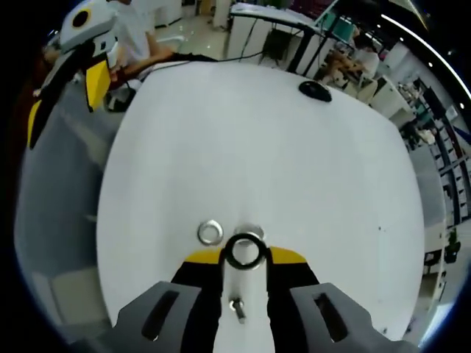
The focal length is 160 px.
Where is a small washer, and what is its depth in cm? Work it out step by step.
Position in the image: (211, 223)
Edges: (197, 233), (223, 233)
Apparent size = 223 - 197 = 26 px
Actual size ≈ 3.6 cm
Distance from the camera = focal length · actual size / apparent size = 160 · 3.6 / 26 = 22.2 cm
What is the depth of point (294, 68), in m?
0.565
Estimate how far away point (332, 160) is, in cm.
28.8
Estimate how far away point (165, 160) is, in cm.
22.8
